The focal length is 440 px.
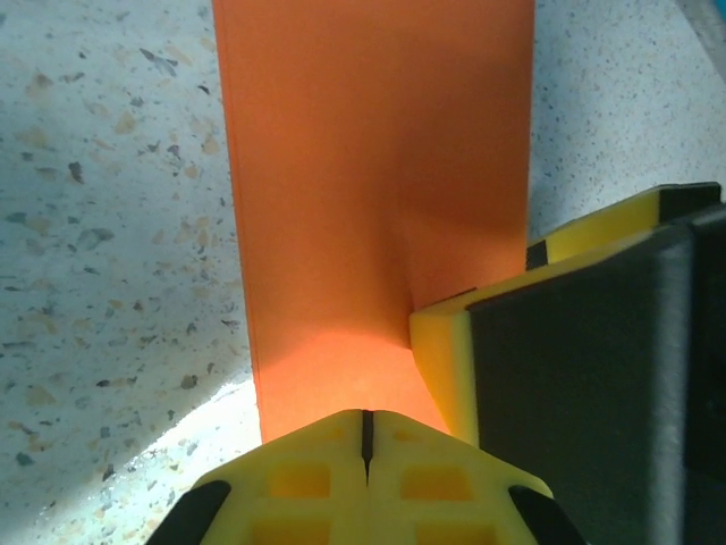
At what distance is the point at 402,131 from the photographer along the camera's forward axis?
122 mm

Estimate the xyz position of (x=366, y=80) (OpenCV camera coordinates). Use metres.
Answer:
(0.001, -0.049, 0.113)

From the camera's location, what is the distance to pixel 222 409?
0.342 ft

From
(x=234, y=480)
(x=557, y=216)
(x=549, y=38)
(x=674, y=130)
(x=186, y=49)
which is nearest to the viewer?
(x=234, y=480)

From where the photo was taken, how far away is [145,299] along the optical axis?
0.292 feet

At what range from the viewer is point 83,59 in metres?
0.076

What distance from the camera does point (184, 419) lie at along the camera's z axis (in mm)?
99

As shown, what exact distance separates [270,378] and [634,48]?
240 mm

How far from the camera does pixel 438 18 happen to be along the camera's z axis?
0.417 feet

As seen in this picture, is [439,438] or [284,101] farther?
[284,101]

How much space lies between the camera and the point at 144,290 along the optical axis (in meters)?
0.089

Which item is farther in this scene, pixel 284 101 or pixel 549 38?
pixel 549 38

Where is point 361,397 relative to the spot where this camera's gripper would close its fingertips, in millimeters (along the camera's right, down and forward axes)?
(-2, 3, 36)

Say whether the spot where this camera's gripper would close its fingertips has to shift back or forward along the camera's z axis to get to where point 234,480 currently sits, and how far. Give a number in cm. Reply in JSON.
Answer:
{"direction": "back", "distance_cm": 3.0}

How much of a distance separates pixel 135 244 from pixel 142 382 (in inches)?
1.13

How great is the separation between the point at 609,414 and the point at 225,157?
89mm

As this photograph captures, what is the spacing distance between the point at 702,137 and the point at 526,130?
9.88 inches

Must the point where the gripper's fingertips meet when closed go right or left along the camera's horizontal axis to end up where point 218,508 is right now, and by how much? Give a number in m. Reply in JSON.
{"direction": "left", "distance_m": 0.020}

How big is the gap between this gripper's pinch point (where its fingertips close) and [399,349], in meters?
0.043

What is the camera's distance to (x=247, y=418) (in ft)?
0.358

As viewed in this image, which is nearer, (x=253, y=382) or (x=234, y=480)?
(x=234, y=480)

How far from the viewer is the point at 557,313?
0.249 ft

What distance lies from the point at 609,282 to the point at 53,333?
0.096 metres

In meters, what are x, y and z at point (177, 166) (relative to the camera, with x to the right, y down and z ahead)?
(-0.037, -0.021, 0.089)

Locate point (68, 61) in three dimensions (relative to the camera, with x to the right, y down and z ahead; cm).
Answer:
(-5.0, -3.6, 7.5)

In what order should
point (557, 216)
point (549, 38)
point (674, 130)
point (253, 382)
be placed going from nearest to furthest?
point (253, 382) < point (549, 38) < point (557, 216) < point (674, 130)
